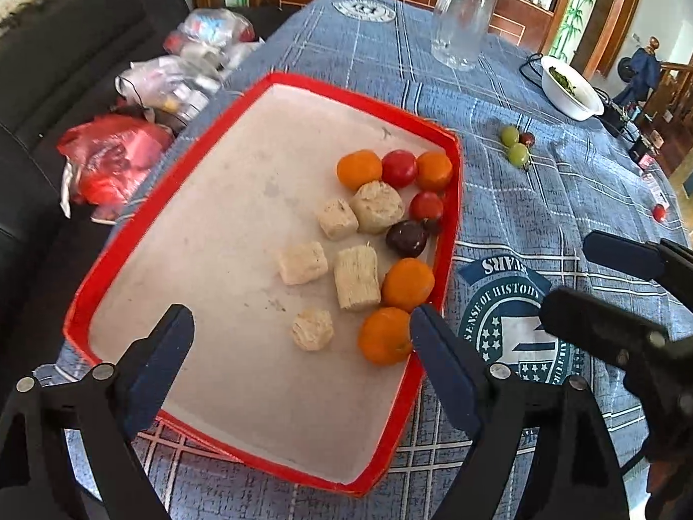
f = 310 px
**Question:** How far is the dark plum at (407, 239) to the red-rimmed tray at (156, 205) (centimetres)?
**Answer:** 17.9

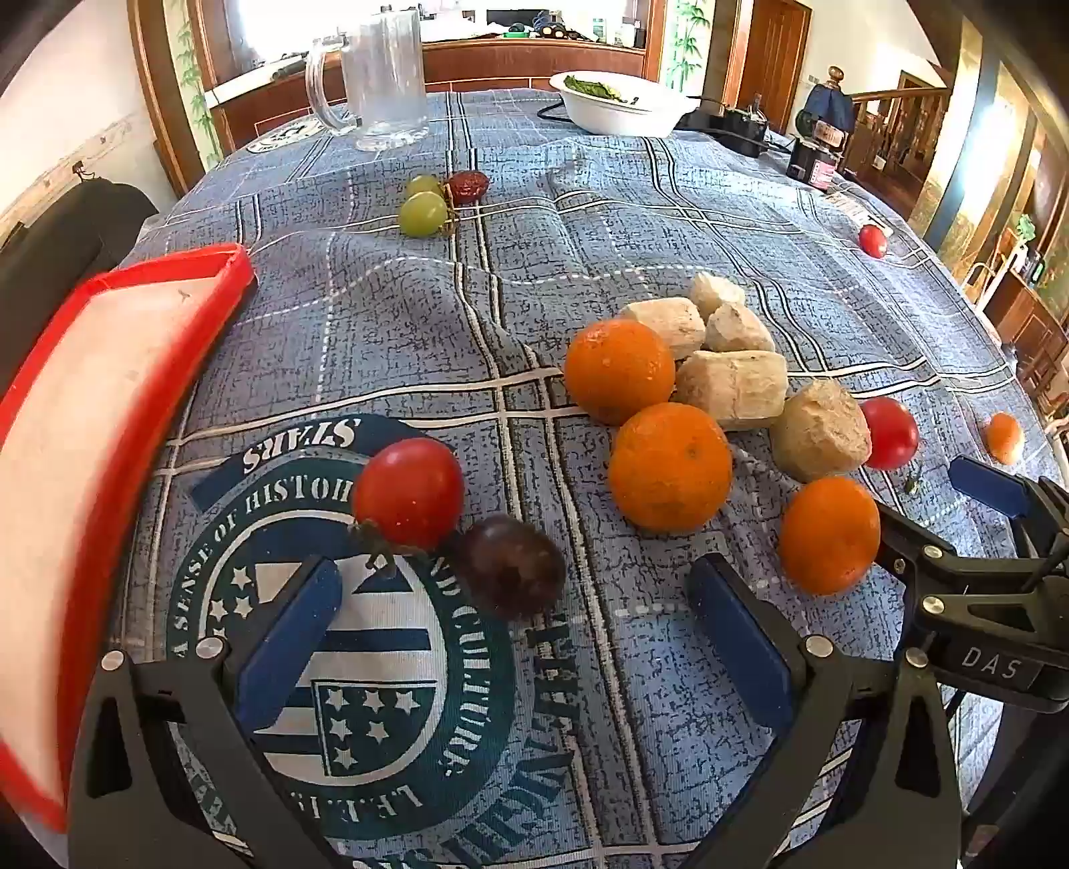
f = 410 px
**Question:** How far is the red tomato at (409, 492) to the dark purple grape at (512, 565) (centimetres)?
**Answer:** 3.0

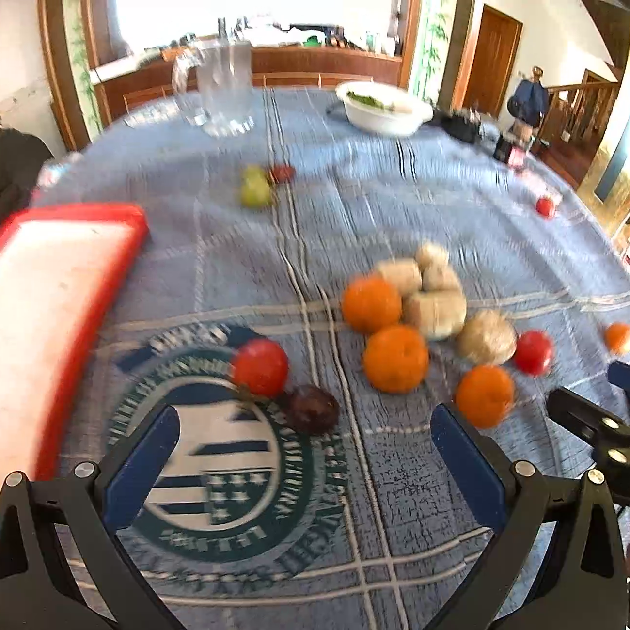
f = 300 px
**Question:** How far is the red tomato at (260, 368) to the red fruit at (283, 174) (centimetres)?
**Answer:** 20.8

